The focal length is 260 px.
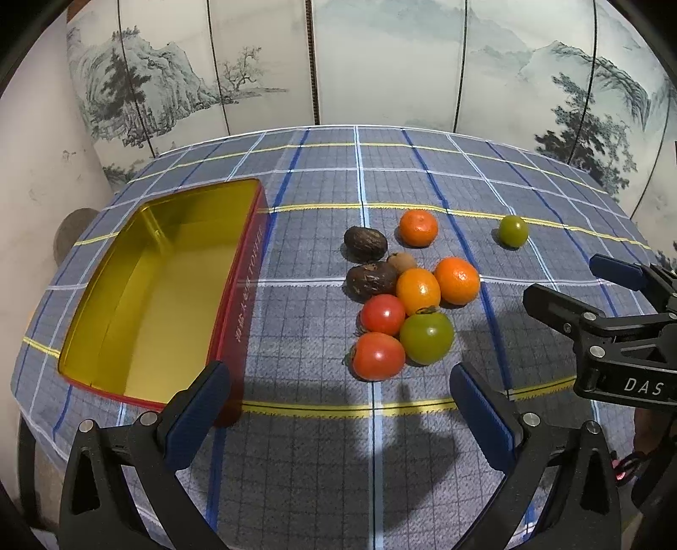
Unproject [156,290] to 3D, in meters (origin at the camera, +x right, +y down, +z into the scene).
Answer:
(-0.190, 0.005, 0.222)

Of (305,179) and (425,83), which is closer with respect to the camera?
(305,179)

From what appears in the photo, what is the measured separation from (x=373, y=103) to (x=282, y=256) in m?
0.772

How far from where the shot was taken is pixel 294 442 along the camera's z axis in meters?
0.142

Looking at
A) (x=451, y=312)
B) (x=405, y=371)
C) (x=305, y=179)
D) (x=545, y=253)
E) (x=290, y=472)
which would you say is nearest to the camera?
(x=290, y=472)

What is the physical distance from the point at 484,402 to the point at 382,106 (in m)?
0.923

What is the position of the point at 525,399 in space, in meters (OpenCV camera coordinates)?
(0.141, 0.086, 0.145)

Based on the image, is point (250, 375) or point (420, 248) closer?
point (250, 375)

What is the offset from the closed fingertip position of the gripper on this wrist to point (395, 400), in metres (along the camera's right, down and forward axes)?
(0.038, 0.041, 0.027)

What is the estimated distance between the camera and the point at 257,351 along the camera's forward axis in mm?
184

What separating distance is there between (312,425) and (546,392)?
18.1cm

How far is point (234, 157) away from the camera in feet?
1.382

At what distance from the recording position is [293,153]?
40.7 centimetres

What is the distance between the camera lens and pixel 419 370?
170mm

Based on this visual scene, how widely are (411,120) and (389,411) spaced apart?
91.9 cm

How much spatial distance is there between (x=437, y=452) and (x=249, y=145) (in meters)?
0.573

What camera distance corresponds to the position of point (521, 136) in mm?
656

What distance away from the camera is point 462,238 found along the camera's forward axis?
0.254m

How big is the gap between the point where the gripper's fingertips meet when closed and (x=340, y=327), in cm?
6.4

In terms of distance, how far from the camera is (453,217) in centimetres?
27.8

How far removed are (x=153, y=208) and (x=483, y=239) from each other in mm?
397

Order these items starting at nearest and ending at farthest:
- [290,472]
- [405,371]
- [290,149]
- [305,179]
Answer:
[290,472]
[405,371]
[305,179]
[290,149]

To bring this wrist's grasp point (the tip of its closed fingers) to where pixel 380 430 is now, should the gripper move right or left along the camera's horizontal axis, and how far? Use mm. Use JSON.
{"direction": "right", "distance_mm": 26}

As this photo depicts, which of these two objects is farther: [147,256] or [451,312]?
[147,256]

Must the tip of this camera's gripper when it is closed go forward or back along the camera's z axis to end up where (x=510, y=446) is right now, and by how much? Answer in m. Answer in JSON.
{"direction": "back", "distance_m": 0.077}

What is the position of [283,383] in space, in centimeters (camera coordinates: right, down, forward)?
(-3.8, 6.8, 16.8)

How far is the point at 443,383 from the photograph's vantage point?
0.162 meters
